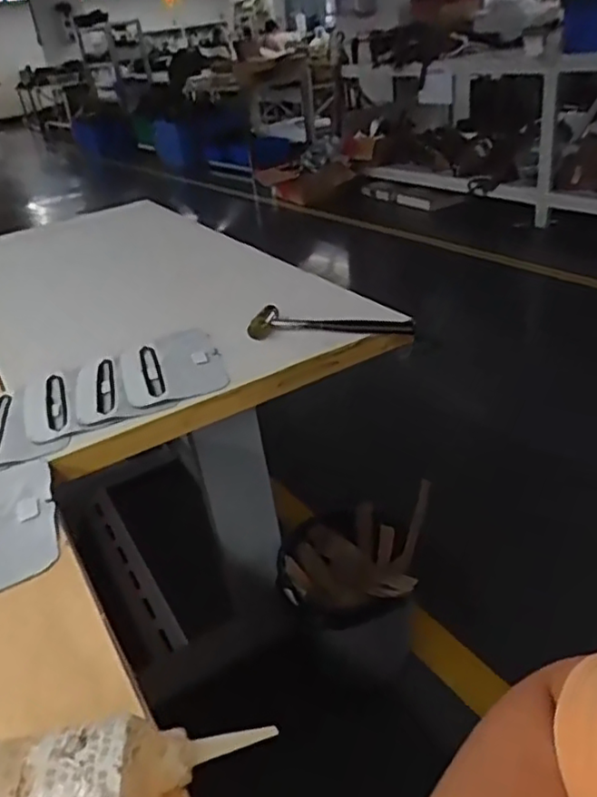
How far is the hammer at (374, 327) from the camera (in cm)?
93.3
